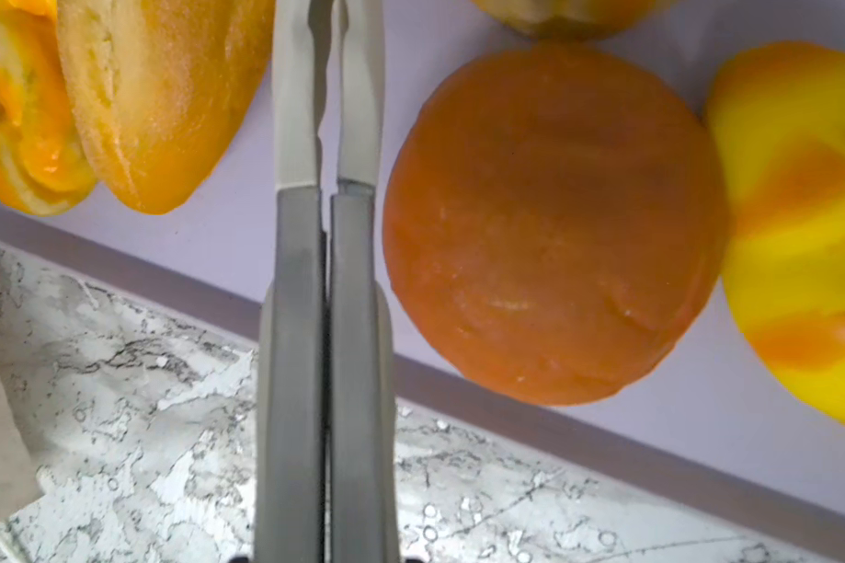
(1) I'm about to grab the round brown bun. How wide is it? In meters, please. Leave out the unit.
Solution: 0.086
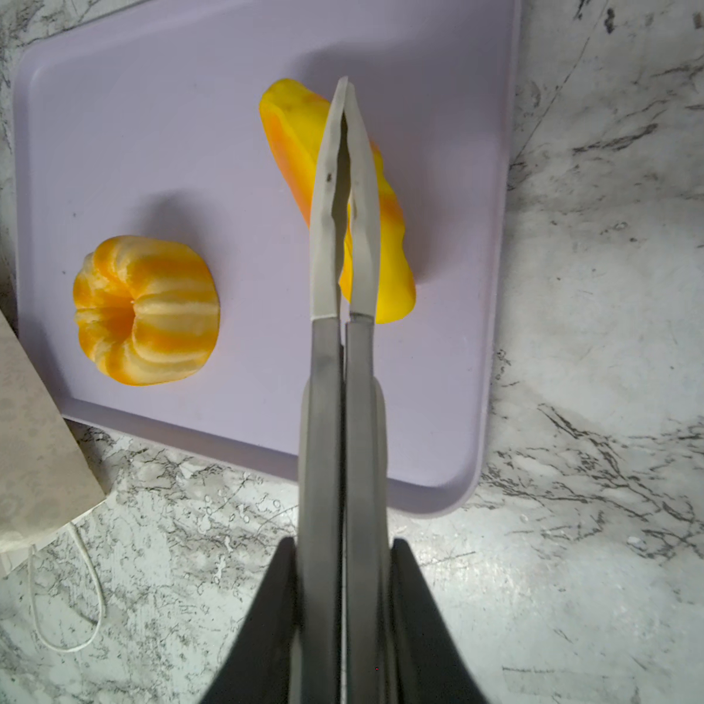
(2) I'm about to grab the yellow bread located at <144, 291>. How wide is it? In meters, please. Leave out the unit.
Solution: 0.088
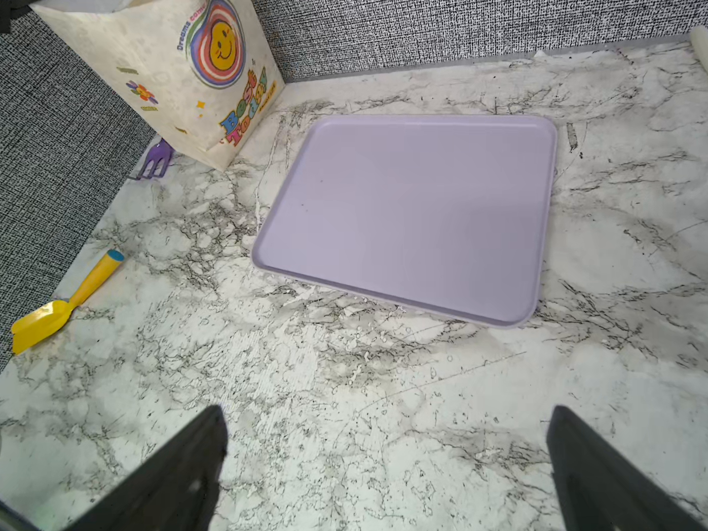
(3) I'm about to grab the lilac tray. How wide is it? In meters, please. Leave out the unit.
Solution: 0.384
